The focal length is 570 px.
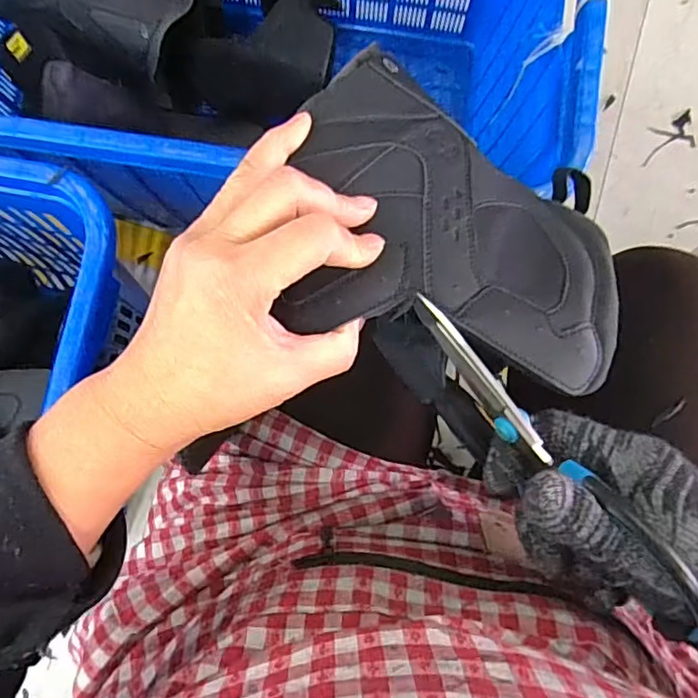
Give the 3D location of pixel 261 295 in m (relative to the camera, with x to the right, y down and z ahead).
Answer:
(-0.037, -0.022, 0.236)

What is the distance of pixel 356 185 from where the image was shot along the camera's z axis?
0.945 ft

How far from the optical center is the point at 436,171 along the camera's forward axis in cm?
29.6

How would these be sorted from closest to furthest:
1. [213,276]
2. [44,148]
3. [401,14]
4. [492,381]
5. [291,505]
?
[213,276] → [492,381] → [291,505] → [44,148] → [401,14]

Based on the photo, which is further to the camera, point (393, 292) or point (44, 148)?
point (44, 148)

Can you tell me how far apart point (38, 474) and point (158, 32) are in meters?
0.61

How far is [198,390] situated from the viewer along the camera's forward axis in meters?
0.24

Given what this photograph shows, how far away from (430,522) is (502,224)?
179 millimetres

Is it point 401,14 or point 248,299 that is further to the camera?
point 401,14

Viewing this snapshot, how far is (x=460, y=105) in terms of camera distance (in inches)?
37.50

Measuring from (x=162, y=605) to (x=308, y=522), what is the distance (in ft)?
0.34

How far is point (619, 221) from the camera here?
0.92 m

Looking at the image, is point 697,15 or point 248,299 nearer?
point 248,299

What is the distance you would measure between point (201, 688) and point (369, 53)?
31.7cm

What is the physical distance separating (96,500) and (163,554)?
0.551 feet

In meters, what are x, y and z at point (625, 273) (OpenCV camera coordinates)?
(0.204, -0.055, 0.417)

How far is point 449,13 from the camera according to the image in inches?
35.42

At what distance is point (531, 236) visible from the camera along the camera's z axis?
300 mm

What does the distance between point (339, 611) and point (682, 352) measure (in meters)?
0.30

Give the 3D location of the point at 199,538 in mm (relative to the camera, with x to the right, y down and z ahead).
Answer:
(-101, 128, 383)

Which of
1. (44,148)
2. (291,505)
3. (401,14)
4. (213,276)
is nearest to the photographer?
(213,276)

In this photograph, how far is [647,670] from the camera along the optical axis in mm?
280

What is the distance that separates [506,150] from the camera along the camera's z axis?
0.70 metres
